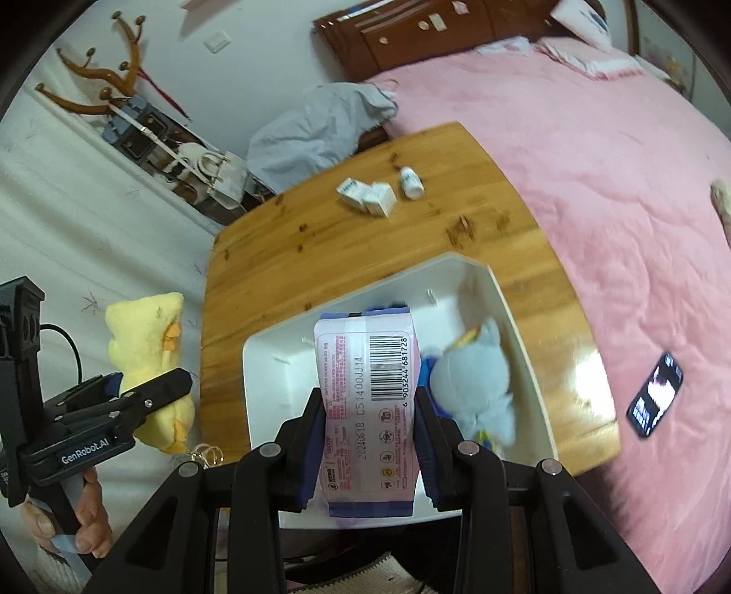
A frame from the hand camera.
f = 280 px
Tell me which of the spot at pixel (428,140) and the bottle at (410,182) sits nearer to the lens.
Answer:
the bottle at (410,182)
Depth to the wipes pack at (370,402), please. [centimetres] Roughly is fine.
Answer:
10 cm
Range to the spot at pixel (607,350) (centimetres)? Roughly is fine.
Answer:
34 cm
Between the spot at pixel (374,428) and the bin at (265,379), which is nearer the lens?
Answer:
the spot at pixel (374,428)
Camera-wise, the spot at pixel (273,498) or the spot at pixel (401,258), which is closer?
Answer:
the spot at pixel (273,498)
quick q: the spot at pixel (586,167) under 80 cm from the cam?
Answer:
yep
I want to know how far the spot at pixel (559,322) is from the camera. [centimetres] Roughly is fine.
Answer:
29 cm
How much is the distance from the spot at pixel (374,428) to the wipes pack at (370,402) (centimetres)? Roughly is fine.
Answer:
1 cm
